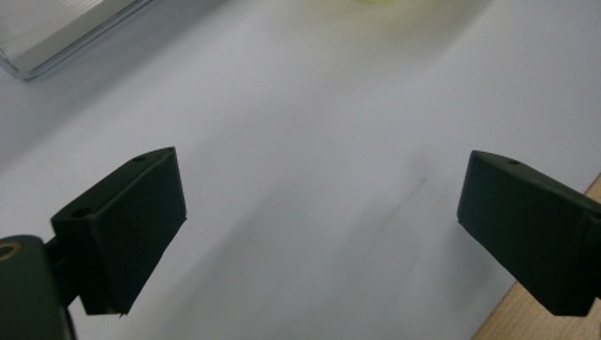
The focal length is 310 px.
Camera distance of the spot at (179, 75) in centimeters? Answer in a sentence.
That's 16.3 centimeters.
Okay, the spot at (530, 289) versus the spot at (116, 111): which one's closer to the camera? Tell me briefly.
The spot at (530, 289), I think.
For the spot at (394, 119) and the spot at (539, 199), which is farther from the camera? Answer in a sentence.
That would be the spot at (394, 119).
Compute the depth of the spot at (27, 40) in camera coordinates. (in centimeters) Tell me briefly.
About 16.5 centimeters from the camera.
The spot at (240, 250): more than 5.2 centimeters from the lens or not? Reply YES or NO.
YES
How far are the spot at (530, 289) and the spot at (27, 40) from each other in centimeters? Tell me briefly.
Around 24.2 centimeters, point to point.
